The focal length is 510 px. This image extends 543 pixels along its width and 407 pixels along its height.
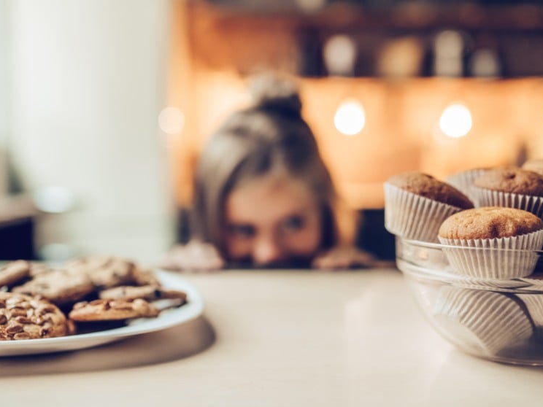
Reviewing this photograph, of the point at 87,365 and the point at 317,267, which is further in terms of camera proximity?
the point at 317,267

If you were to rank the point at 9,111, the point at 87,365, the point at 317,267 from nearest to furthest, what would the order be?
the point at 87,365
the point at 317,267
the point at 9,111

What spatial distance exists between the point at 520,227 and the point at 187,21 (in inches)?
115

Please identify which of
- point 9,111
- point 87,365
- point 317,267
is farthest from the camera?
point 9,111

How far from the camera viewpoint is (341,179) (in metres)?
3.40

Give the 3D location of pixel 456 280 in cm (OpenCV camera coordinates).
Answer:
(16, 7, 44)

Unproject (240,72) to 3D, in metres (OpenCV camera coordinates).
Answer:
(-0.19, -0.81, 3.13)

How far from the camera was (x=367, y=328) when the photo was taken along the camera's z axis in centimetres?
59

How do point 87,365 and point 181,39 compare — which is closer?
point 87,365

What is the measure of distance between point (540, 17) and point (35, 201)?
3.14m

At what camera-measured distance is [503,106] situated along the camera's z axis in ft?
10.9

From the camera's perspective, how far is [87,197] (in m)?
3.08

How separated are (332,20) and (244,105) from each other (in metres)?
0.74

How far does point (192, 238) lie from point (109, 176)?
1.84 metres

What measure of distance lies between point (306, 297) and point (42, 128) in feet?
8.97

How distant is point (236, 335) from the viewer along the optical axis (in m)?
0.56

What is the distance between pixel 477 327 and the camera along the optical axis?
0.45 meters

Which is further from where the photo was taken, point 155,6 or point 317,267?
point 155,6

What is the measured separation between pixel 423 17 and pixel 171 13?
1.51m

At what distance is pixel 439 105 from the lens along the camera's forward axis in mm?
3326

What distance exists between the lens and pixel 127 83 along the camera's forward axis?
3.10 m

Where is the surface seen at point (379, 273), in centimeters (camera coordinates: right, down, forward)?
(20, 13, 96)

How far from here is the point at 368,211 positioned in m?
2.96
